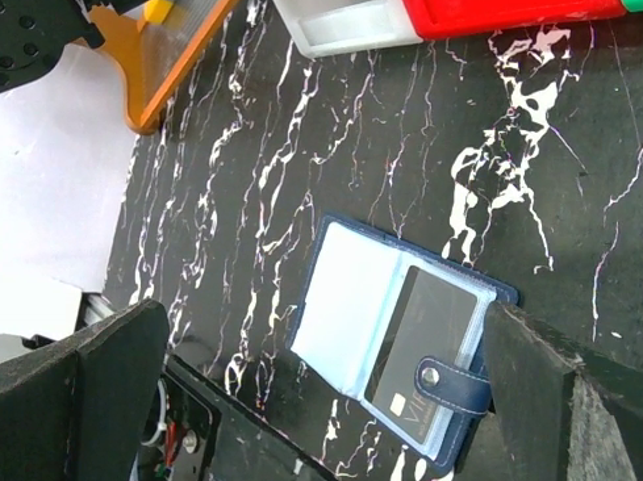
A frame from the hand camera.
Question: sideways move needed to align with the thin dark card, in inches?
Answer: right by 2.1in

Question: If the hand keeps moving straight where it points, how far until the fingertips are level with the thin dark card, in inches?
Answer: 3.5in

